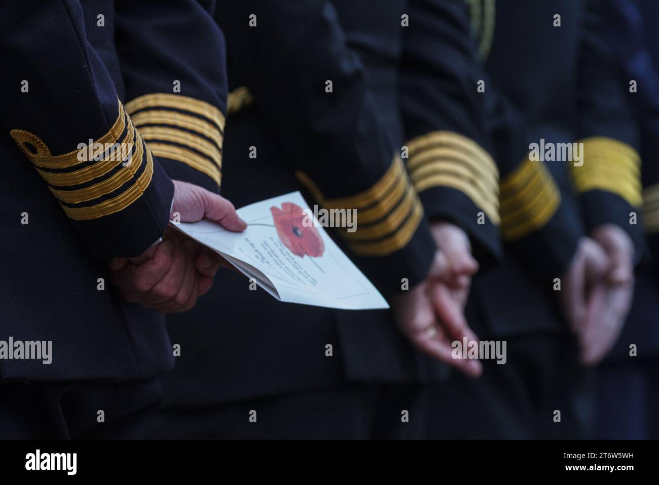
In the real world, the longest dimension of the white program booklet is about 19.0 centimetres.
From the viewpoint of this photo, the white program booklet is 118.1 centimetres away.
